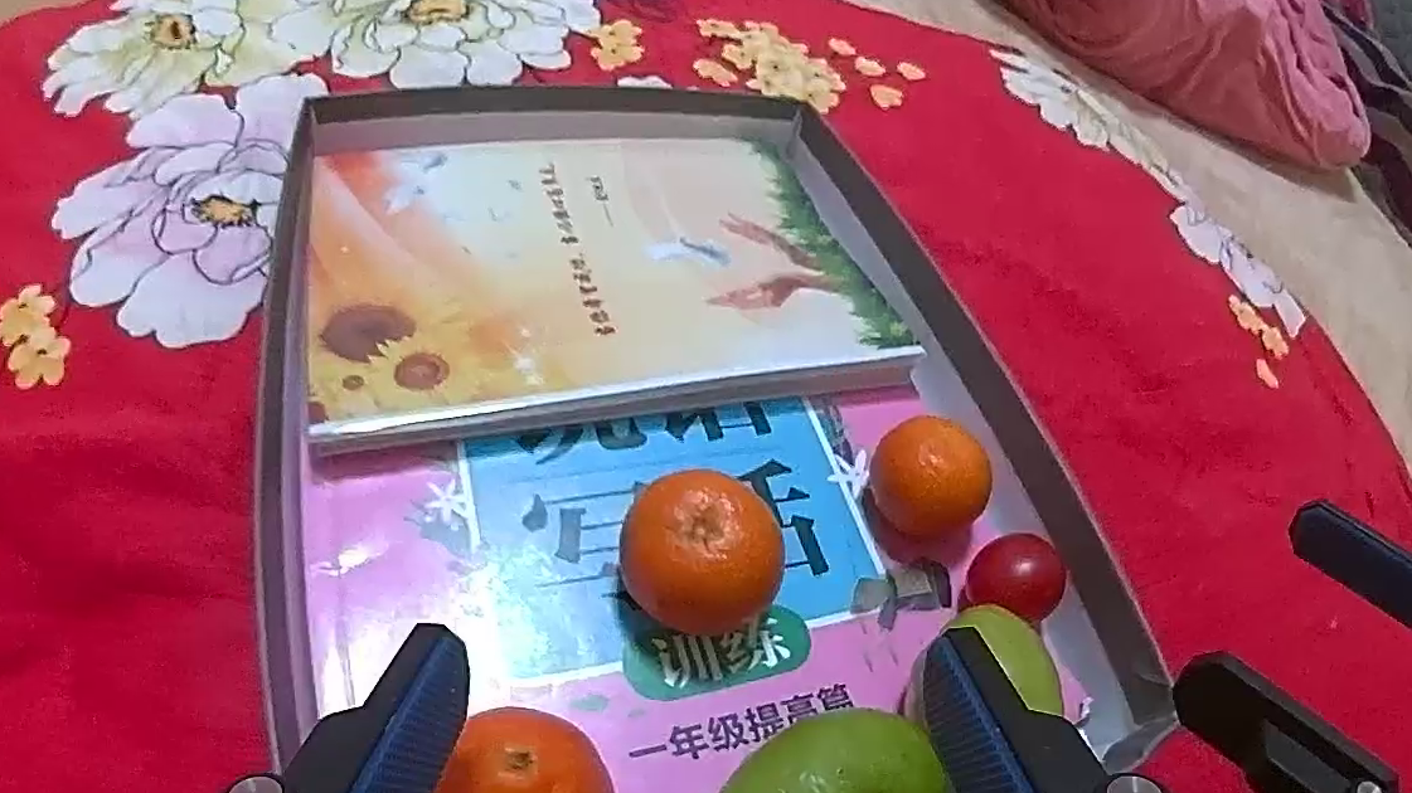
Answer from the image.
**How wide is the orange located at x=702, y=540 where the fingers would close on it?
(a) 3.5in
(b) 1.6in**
b

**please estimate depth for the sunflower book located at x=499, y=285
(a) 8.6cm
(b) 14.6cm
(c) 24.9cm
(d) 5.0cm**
c

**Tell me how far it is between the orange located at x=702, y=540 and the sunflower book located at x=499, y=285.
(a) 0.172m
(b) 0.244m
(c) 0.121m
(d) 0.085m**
c

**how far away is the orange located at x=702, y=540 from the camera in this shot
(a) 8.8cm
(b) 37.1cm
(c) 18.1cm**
c

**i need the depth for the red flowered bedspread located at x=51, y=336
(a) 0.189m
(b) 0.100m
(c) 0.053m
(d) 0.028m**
a

